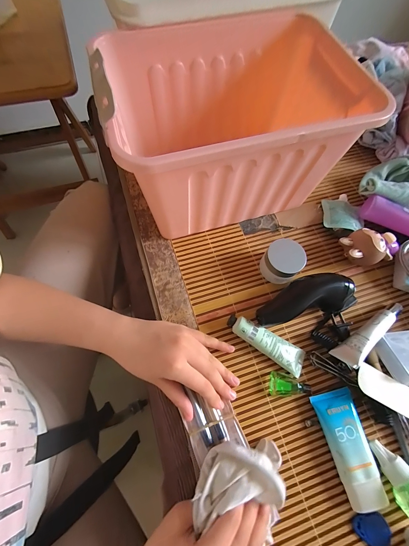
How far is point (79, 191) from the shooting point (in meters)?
0.409

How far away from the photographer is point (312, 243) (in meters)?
0.381

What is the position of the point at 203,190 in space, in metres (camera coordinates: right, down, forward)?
(-0.001, -0.100, 0.286)

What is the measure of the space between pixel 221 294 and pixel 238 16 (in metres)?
0.349

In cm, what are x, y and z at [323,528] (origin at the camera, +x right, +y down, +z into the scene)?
(13.0, 27.8, 25.6)

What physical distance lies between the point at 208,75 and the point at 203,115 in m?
0.055

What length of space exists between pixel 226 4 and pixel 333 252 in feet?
1.137

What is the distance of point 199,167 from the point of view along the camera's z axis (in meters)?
0.228

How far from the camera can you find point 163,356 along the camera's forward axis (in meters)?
0.259

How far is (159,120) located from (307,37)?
0.232 meters

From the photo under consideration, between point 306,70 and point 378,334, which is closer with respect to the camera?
point 378,334

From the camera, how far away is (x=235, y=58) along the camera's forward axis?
0.329 metres

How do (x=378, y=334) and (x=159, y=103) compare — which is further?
(x=159, y=103)

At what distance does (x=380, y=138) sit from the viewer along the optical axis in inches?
16.25

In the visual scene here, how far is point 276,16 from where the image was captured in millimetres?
299

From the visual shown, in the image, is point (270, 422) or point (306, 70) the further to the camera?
point (306, 70)

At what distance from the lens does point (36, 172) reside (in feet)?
3.343

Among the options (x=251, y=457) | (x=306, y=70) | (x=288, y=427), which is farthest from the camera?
(x=306, y=70)

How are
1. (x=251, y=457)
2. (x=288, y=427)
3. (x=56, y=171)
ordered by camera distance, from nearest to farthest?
(x=251, y=457) < (x=288, y=427) < (x=56, y=171)

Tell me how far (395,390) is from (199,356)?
23.7 cm

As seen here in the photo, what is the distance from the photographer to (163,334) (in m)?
0.280

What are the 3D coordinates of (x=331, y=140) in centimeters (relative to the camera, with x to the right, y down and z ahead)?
(14.2, -14.8, 26.3)

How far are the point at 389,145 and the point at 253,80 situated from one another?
0.897ft
